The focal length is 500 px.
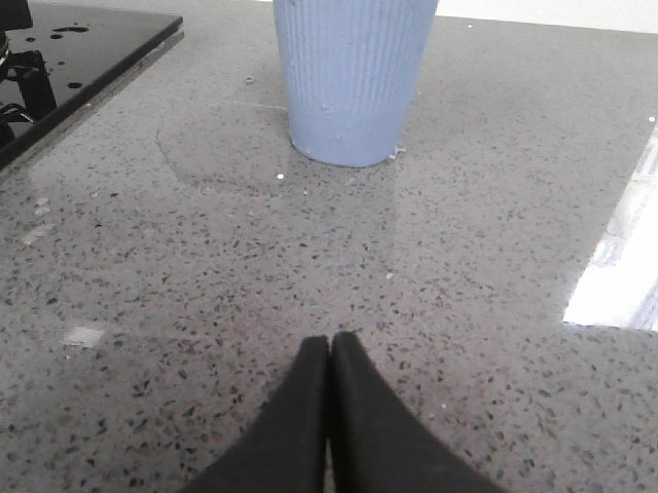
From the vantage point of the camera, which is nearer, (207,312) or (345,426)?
(345,426)

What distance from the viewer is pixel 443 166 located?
0.845ft

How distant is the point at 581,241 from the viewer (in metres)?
0.213

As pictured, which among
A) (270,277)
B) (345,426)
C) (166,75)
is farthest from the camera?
(166,75)

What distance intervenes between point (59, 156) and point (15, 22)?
0.163 metres

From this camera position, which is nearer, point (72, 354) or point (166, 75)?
point (72, 354)

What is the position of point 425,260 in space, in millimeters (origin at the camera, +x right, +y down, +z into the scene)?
(36, 10, 198)

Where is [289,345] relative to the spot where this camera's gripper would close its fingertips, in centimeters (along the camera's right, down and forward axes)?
(-1.5, 0.3, 4.2)

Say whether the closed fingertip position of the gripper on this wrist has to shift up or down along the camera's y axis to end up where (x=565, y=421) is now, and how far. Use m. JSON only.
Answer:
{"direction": "down", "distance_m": 0.021}

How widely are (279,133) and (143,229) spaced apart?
103 millimetres

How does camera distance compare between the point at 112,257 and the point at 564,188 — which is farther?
the point at 564,188

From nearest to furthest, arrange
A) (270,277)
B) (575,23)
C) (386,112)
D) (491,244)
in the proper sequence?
1. (270,277)
2. (491,244)
3. (386,112)
4. (575,23)

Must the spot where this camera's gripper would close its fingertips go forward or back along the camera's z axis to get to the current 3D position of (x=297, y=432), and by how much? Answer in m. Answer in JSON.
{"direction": "back", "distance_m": 0.042}

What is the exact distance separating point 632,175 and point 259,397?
227 mm

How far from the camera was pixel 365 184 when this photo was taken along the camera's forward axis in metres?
0.239

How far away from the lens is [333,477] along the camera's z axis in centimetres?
11.9

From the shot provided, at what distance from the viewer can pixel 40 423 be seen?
0.440 feet

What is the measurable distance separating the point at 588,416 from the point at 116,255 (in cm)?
16.6

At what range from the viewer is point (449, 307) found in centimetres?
17.8

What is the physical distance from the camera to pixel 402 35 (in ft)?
0.675

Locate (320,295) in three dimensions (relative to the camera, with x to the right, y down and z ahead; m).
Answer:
(-0.005, 0.021, 0.178)

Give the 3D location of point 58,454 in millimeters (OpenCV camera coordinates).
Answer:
(-69, 55, 128)

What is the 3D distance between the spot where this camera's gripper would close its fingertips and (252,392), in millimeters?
39

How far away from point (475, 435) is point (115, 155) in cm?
20.3

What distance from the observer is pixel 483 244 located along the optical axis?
0.208 m

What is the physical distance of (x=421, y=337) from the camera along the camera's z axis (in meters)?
0.166

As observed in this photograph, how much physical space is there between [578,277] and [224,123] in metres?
0.194
